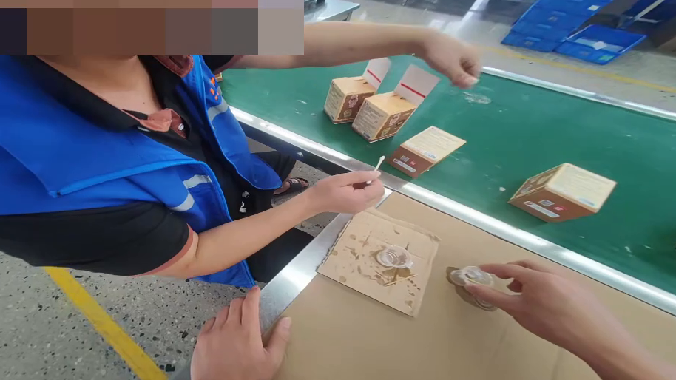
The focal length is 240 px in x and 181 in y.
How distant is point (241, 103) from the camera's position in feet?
1.865

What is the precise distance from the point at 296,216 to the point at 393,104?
0.362 meters

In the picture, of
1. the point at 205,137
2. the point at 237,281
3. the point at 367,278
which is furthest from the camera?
the point at 237,281

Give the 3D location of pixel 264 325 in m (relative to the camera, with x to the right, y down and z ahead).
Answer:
(-0.097, 0.240, 0.307)

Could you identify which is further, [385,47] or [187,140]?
[385,47]

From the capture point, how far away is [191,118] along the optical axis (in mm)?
266

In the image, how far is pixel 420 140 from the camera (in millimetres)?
505

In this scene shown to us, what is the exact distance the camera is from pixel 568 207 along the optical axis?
516mm

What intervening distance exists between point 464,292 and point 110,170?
498 mm

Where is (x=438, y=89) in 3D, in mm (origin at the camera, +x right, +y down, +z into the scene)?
(264, -370, 754)

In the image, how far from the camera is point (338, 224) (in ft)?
1.398

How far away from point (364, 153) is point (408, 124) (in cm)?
17.1

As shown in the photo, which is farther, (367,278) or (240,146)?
(240,146)

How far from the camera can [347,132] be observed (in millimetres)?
577

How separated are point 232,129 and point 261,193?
247 millimetres

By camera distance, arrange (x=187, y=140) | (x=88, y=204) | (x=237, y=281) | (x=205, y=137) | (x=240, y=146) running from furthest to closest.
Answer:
(x=237, y=281) → (x=240, y=146) → (x=205, y=137) → (x=187, y=140) → (x=88, y=204)

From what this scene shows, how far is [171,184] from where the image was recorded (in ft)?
0.686

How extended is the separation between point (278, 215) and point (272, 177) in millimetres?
367

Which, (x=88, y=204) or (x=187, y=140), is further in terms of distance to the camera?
(x=187, y=140)

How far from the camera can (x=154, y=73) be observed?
0.204 meters

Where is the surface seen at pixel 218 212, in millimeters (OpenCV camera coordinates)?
(-181, 46, 329)

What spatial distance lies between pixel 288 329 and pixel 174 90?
420 mm

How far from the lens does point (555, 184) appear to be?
0.510 meters
